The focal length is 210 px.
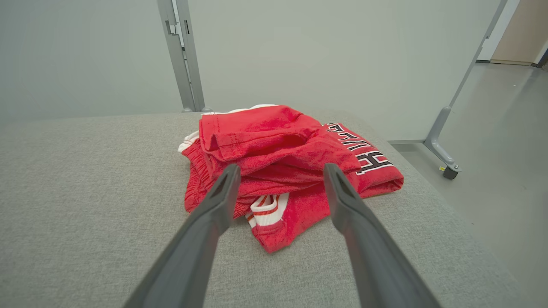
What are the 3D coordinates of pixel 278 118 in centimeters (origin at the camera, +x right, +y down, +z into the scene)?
(0.6, -4.2, 26.0)

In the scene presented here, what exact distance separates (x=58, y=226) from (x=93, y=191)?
0.152 ft

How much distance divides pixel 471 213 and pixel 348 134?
2.497 feet

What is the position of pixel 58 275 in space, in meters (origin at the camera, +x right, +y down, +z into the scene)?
(-0.174, 0.100, 0.158)

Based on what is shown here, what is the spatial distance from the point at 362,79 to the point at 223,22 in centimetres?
47.0

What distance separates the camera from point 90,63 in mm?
575

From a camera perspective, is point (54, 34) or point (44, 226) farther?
point (54, 34)

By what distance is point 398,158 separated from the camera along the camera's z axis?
0.322 meters

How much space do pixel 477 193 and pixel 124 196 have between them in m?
1.115

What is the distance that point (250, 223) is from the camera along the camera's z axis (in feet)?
0.649

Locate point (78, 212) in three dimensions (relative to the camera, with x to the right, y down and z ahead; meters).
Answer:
(-0.196, 0.061, 0.203)

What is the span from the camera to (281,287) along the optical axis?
0.164m

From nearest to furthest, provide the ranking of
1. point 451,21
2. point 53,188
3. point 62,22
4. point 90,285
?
point 90,285 < point 53,188 < point 62,22 < point 451,21

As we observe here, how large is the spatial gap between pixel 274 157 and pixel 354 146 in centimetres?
12.2

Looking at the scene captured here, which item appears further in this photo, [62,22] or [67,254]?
[62,22]

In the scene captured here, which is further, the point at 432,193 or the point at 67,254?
the point at 432,193

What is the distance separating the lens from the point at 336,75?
2.261 ft

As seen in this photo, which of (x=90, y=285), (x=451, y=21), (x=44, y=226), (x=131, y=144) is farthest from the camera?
(x=451, y=21)

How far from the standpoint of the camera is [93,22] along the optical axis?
20.54 inches

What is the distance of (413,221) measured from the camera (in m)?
0.221

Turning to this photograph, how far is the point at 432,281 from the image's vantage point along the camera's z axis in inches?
6.72

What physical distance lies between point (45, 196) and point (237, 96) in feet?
1.794

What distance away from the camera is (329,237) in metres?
0.198
